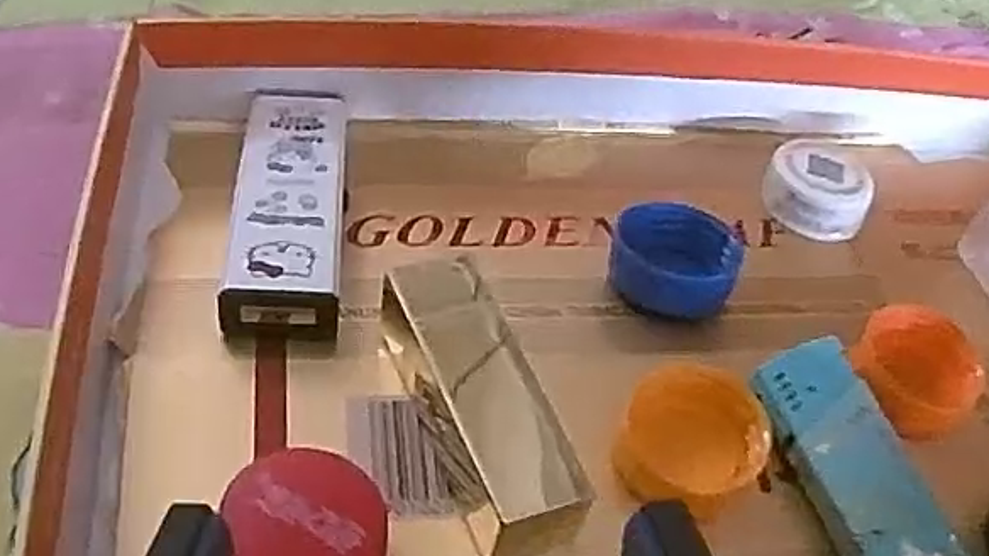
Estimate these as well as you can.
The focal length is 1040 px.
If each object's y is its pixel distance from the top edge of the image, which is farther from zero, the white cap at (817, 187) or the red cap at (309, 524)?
the red cap
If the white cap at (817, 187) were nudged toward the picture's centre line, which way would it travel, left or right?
left
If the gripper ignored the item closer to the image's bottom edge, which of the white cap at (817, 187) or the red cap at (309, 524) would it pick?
the white cap
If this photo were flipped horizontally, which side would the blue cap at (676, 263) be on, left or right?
left
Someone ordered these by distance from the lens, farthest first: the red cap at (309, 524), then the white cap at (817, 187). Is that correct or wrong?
wrong
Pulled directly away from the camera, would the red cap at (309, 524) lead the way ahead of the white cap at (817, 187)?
no
